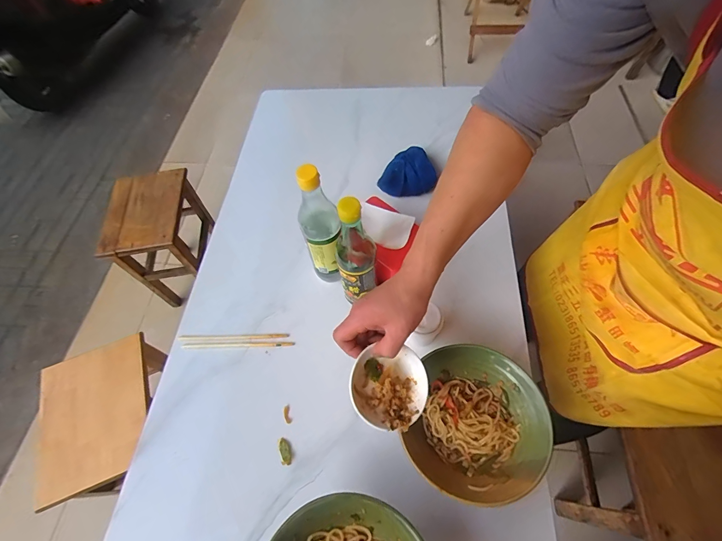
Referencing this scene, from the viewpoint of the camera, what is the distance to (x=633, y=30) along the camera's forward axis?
0.918 ft

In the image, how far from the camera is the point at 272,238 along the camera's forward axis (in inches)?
30.23

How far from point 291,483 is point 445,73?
2126mm

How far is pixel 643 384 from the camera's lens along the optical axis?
19.82 inches

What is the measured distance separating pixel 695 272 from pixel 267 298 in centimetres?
60.2

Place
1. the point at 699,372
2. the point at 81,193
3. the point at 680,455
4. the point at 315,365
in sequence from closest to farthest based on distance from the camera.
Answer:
the point at 699,372 → the point at 315,365 → the point at 680,455 → the point at 81,193

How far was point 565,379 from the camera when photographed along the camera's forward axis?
652mm

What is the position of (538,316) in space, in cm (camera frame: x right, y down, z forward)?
(37.1, 9.7, 74.4)

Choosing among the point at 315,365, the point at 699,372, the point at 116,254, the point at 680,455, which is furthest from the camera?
the point at 116,254

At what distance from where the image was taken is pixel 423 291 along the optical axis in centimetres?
40.6

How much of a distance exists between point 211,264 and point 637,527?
949mm

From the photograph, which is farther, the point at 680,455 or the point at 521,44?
the point at 680,455

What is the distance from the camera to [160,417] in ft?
1.827

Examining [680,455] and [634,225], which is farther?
[680,455]

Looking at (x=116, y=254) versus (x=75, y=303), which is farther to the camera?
(x=75, y=303)

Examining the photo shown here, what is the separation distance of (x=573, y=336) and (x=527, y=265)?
19.0cm

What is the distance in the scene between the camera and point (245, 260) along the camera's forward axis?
0.742 metres

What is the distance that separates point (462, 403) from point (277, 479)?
0.924 ft

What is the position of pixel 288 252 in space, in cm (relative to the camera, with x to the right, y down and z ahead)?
(-15.2, -3.8, 74.6)

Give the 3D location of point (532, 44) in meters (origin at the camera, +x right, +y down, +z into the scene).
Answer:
(0.157, -0.207, 0.326)

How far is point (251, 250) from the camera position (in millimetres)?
760

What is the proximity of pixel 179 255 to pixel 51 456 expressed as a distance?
1.915 ft

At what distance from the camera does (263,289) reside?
0.693 meters
